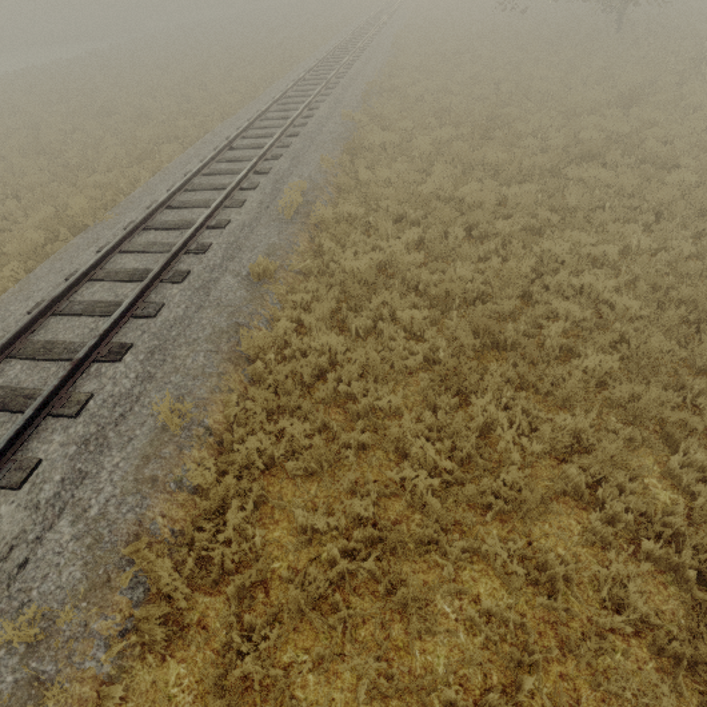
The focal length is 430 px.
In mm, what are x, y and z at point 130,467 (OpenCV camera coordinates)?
(-2741, 1407, 5139)

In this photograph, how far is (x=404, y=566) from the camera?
4553 millimetres

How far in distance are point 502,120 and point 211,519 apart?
1585cm

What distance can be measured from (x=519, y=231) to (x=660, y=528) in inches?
268

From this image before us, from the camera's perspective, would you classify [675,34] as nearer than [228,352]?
No

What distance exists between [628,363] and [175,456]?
653cm

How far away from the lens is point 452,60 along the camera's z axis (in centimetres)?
2257

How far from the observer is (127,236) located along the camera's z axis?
936 centimetres

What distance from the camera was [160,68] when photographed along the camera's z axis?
30.7 metres

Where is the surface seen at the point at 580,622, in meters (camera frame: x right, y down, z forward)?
(2.20, 2.60, 4.05)

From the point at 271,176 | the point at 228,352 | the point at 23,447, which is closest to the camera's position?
the point at 23,447

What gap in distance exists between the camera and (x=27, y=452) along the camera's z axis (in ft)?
17.2

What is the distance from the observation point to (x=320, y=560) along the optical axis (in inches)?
184

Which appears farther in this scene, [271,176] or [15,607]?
[271,176]

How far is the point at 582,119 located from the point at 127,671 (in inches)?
691

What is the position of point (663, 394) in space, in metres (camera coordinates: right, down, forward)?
(4.14, 0.56, 5.74)

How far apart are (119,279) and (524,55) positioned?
2291cm

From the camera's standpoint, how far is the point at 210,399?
19.7 feet

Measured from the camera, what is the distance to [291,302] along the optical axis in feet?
26.0

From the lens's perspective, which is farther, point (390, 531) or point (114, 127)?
point (114, 127)

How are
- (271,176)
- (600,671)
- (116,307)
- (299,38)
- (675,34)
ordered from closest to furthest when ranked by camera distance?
1. (600,671)
2. (116,307)
3. (271,176)
4. (675,34)
5. (299,38)

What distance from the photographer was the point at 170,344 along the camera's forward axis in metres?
6.81
